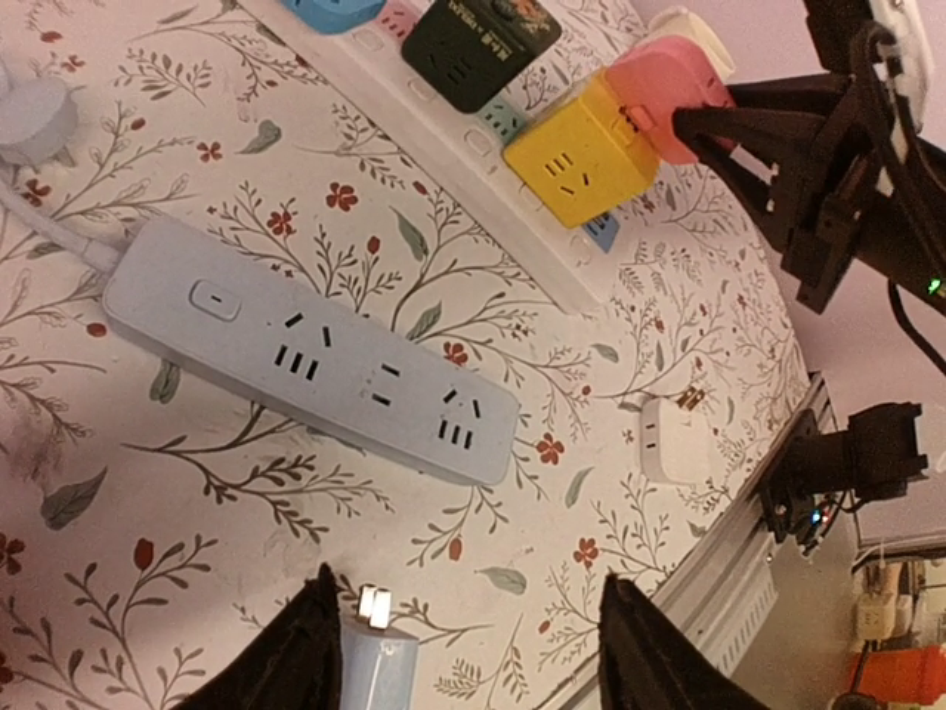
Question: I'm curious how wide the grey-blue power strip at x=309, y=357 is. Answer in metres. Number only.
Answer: 0.046

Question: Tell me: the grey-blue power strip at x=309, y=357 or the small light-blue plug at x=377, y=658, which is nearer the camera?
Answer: small light-blue plug

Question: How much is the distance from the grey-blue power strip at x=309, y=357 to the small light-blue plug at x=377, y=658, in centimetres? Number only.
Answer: 10.8

